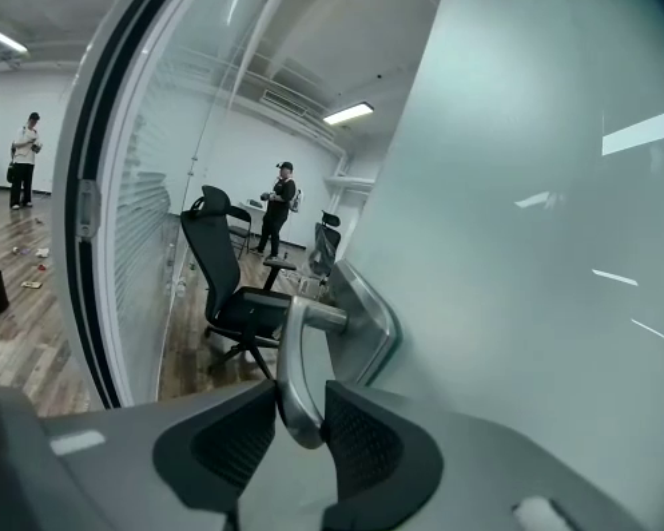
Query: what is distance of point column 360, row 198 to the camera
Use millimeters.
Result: approximately 4082 mm
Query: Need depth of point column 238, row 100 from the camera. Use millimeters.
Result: approximately 2775 mm
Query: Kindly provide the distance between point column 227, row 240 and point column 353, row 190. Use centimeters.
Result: approximately 350.4 cm
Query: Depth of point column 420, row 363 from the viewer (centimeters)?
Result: approximately 12.1 cm
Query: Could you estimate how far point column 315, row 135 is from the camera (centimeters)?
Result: approximately 360.4 cm
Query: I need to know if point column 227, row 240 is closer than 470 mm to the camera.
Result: no
